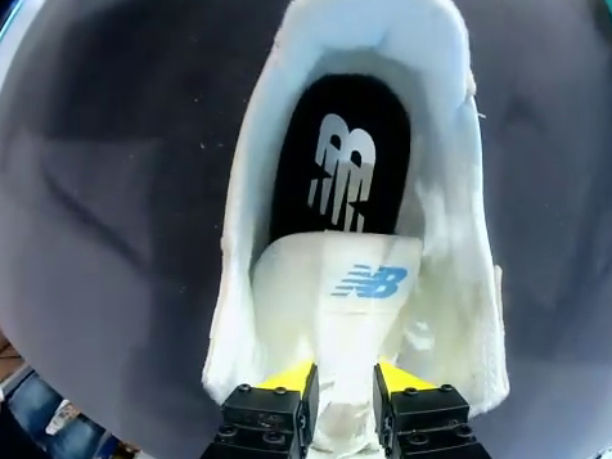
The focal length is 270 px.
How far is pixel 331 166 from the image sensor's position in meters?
0.123

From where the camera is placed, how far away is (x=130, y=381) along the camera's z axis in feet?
0.669

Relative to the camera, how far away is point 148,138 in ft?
0.556

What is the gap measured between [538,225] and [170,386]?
346 mm

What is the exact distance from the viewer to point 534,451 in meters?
0.183

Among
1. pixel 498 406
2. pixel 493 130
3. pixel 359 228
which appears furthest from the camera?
pixel 498 406

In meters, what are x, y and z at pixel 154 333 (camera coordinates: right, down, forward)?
(-0.131, 0.081, 0.191)

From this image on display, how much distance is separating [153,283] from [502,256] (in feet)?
0.866

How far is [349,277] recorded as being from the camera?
95mm

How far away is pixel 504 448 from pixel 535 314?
21.0 centimetres

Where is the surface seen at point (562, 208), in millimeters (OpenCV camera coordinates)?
(207, -26, 148)

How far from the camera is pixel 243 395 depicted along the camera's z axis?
79 mm

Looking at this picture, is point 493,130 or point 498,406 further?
point 498,406

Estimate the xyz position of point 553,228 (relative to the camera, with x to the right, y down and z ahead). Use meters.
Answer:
(0.197, -0.009, 0.151)

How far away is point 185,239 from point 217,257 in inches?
1.09

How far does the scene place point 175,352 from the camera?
192mm

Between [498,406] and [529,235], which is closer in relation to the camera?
[529,235]

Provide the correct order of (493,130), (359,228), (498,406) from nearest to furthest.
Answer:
1. (359,228)
2. (493,130)
3. (498,406)

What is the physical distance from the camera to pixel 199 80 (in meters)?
0.161

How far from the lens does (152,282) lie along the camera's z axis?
18.4 centimetres

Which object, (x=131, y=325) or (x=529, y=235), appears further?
(x=131, y=325)

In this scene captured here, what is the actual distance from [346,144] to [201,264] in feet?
0.407

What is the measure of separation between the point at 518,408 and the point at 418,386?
9.83 inches
